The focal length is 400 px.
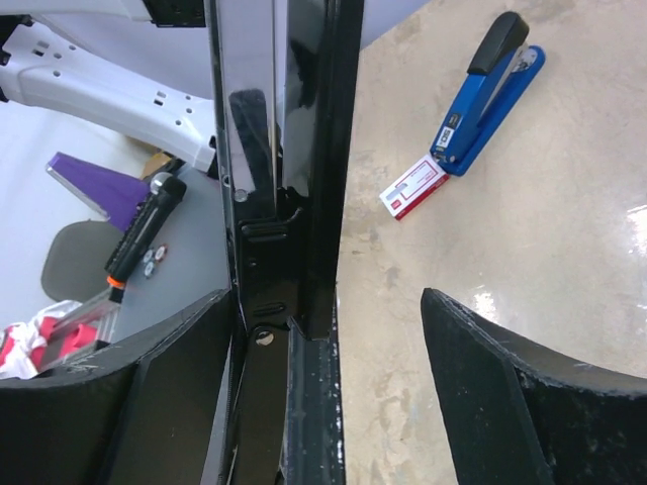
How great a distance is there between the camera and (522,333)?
298mm

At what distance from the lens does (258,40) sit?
0.307 feet

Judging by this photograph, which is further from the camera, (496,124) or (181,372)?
(496,124)

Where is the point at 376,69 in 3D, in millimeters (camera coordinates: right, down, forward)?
(64, -257, 566)

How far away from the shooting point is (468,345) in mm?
100

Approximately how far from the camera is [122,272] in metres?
0.77

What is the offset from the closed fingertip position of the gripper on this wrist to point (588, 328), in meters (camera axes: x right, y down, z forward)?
(0.179, 0.038, 0.123)

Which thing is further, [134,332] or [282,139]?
[134,332]

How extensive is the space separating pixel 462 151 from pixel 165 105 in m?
0.30

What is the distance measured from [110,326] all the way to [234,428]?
0.73 metres

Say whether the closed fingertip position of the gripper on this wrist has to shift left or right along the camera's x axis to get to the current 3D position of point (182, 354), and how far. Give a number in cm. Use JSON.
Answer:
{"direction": "left", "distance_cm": 3.6}

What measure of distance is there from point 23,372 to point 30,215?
127.6cm

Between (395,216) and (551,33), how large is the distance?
0.24 meters

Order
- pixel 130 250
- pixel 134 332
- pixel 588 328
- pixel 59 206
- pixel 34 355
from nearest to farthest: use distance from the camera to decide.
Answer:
1. pixel 588 328
2. pixel 134 332
3. pixel 130 250
4. pixel 34 355
5. pixel 59 206

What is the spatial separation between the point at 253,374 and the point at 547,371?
3.80 inches

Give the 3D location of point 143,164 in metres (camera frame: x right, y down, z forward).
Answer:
(-1.120, -0.503, 2.349)

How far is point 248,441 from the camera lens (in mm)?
149

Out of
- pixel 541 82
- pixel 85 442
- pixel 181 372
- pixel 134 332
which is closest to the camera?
pixel 85 442

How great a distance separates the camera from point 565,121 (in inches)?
13.70

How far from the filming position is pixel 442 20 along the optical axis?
51.8 centimetres

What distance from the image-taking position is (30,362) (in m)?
0.84

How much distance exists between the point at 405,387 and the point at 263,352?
0.776 feet

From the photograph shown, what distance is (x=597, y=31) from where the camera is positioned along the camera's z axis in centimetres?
36.5

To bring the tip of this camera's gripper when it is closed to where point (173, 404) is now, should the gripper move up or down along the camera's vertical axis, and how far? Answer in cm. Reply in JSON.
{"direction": "down", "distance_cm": 1.9}

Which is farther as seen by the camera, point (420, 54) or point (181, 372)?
point (420, 54)

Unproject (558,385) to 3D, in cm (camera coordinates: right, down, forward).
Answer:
(3.5, 2.1, 6.0)

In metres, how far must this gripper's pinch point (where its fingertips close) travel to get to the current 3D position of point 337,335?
0.27
